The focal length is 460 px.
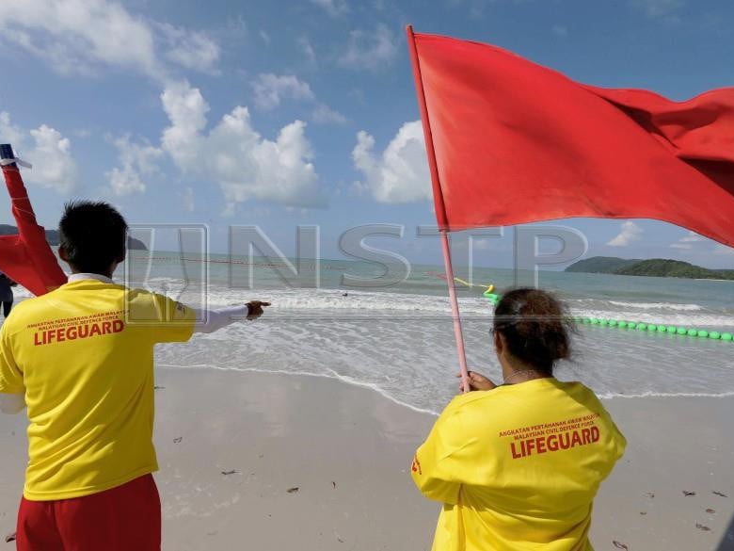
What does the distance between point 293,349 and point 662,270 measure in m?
67.7

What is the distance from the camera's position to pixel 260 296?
64.0 ft

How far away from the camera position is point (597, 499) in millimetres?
3987

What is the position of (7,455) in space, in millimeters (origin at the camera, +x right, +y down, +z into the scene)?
(-3440, 1723, 4295)

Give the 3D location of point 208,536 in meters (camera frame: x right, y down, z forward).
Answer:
(-1.16, 1.90, 3.30)

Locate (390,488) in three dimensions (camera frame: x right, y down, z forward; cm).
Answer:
(20, 187, 400)

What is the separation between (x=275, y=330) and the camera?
10942 mm

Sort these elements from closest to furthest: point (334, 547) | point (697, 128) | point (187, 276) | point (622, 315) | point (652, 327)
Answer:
point (697, 128), point (334, 547), point (652, 327), point (622, 315), point (187, 276)

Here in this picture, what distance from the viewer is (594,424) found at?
5.02 ft

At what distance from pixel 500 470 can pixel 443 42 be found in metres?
2.35

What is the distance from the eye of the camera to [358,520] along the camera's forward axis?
11.6 ft

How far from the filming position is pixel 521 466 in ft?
4.63

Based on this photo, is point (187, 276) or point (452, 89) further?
point (187, 276)

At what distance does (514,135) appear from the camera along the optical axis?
235cm

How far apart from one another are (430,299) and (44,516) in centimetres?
1990

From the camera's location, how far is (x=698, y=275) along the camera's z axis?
2662 inches

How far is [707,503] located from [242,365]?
6299 mm

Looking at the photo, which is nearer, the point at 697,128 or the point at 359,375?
the point at 697,128

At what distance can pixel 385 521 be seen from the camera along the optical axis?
3542 millimetres

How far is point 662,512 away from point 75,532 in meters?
4.25

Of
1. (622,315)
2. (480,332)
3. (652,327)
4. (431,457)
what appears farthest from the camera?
(622,315)

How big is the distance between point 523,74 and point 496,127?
15.6 inches

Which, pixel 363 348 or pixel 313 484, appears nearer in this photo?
pixel 313 484
